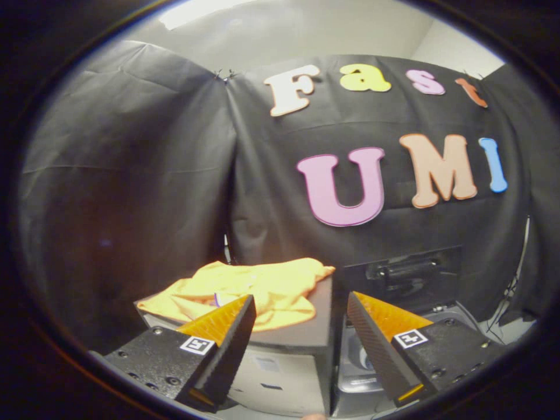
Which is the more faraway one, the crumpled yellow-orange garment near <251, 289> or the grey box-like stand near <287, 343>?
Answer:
the crumpled yellow-orange garment
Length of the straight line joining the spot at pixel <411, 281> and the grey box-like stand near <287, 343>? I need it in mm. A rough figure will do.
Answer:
387 mm
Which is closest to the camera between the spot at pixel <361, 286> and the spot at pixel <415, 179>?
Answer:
the spot at pixel <361, 286>
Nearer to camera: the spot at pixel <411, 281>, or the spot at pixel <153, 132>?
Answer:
the spot at pixel <411, 281>
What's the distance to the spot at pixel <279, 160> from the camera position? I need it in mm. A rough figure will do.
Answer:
755 mm
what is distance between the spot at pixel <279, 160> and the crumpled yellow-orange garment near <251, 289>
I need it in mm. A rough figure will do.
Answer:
588 mm
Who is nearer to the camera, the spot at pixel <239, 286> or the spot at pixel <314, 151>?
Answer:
the spot at pixel <239, 286>
